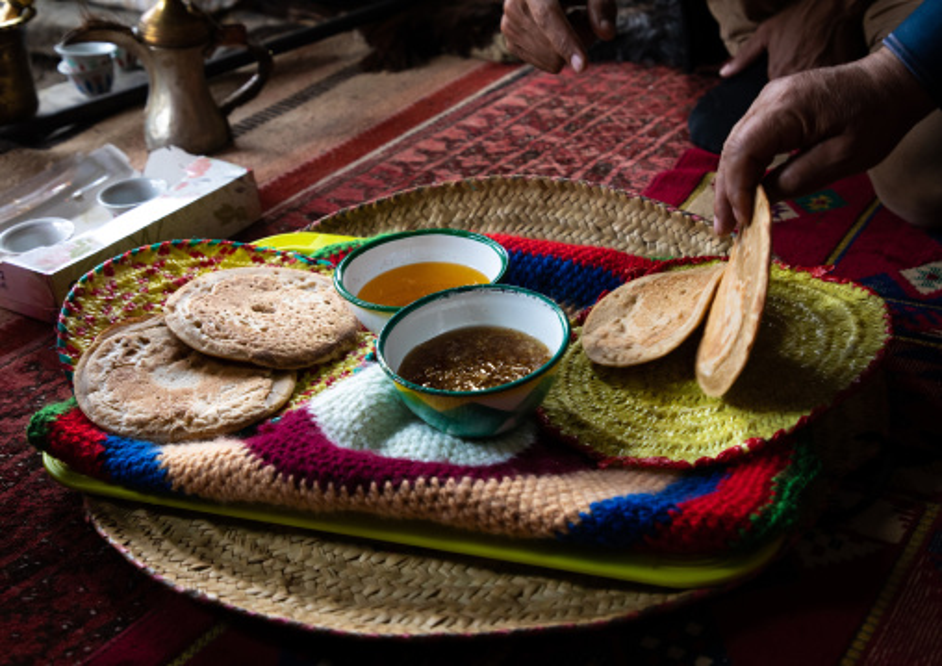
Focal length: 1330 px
What's the distance between the colorful crochet mat seen at (414, 457) and the woven straw tray seen at (390, 557) in cm? Leave out the unit.
6.2
Are the camera and point (243, 548) more than 40 centimetres apart?
Yes
How far is the ceramic bowl seen at (475, 314) from the crocheted doily seen at (753, 407) in cm? Leave out the unit.
19.0
What is the depth value of the crocheted doily seen at (753, 407) in cm? Leave out the unit.
80.6
What's the z-distance of the colorful crochet mat seen at (414, 457) from the camera in cm? Leave out the unit.
79.9
Tell me the distance from the camera to the ceramic bowl seen at (475, 314). [cm] Leave out the unit.
87.0
